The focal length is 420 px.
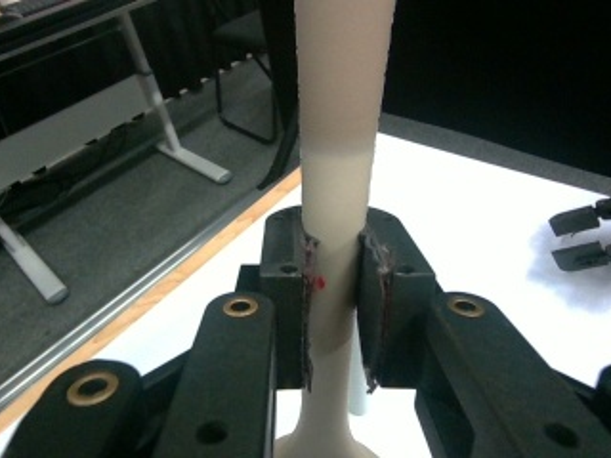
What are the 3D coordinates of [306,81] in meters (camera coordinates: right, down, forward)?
(0.000, -0.026, 0.074)

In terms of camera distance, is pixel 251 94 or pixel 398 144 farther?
pixel 251 94

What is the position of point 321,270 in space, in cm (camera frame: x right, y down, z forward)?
(0.4, 0.9, 9.5)

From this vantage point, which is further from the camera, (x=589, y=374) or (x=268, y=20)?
(x=268, y=20)

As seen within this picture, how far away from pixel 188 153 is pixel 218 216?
1.426 ft

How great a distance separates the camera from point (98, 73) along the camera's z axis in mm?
1864

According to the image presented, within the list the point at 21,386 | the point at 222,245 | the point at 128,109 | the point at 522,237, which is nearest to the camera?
the point at 522,237

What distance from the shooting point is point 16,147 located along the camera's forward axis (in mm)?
1397

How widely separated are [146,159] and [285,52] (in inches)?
34.52

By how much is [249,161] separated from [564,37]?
124.2 cm

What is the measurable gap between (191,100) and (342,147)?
243.5 cm

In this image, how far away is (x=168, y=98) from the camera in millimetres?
2309

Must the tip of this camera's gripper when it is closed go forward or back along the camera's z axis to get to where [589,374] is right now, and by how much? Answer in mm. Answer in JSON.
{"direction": "forward", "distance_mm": 237}

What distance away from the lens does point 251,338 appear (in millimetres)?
64

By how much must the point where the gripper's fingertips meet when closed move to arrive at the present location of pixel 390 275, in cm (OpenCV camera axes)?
(1.0, 0.1, -3.6)

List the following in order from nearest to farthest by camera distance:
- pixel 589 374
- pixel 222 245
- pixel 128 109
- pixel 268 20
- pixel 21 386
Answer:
pixel 589 374, pixel 222 245, pixel 21 386, pixel 268 20, pixel 128 109

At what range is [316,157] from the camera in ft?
0.267

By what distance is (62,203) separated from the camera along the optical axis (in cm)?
174.6

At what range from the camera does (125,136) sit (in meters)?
2.100

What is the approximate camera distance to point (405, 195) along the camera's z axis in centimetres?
54.4

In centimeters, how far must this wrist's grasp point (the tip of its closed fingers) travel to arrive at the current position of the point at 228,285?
37.1

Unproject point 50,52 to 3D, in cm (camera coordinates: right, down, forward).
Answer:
(-106.7, -74.0, 168.3)

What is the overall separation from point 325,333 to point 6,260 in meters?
1.823

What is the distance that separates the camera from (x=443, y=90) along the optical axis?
3.383 feet

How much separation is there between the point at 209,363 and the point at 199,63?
8.487ft

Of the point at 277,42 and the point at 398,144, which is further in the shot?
the point at 277,42

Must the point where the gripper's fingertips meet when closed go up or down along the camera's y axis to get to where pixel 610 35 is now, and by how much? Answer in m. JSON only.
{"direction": "up", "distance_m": 0.343}
